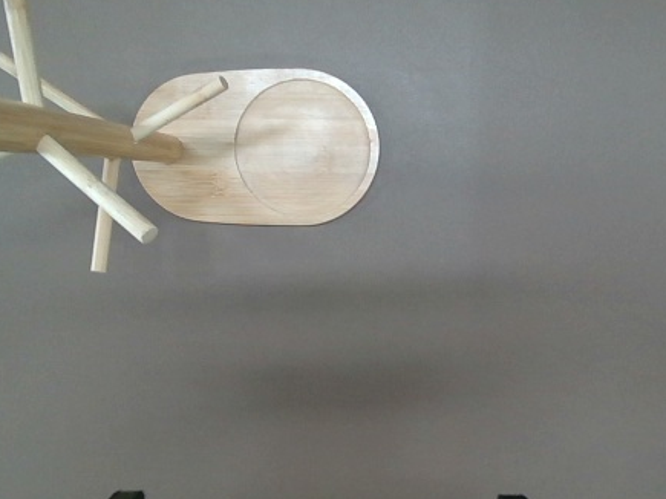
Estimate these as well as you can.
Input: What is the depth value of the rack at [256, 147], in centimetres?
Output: 54
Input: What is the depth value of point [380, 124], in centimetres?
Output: 53
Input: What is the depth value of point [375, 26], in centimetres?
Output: 52
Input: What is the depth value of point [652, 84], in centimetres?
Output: 52
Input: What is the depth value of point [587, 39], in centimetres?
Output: 52
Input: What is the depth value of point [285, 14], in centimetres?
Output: 53
